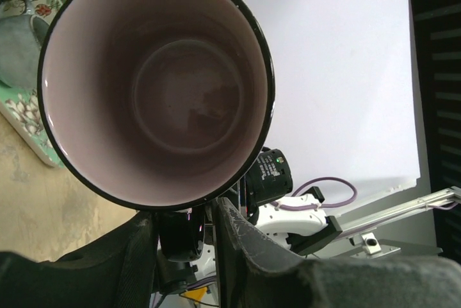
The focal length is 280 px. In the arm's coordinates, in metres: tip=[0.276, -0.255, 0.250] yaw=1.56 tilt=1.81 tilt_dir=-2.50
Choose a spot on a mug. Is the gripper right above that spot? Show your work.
Mug: pixel (157, 85)
Where the gripper would land: left of the picture
Offset right in the picture ≈ -0.065 m (as if seen from straight overhead; perspective puts the point's pixel right of the landing spot)
Offset up in the picture ≈ 0.009 m
Picture right, in the arm's axes = (cos(yaw), sin(yaw)) = (cos(1.56), sin(1.56)) = (0.011, 1.000)
Picture up, in the arm's axes = (-sin(yaw), cos(yaw)) = (-1.000, 0.011)
Move = offset right × picture right + offset up × picture up = -0.065 × (0.011, 1.000) + 0.009 × (-1.000, 0.011) = (-0.010, -0.065) m
New position = tip + move = (0.276, -0.255) + (-0.010, -0.065) = (0.266, -0.320) m
Length of the move = √((-0.010)² + (-0.065)²) = 0.066 m
Lined up (within 0.02 m)? 0.066 ≥ 0.02, so no
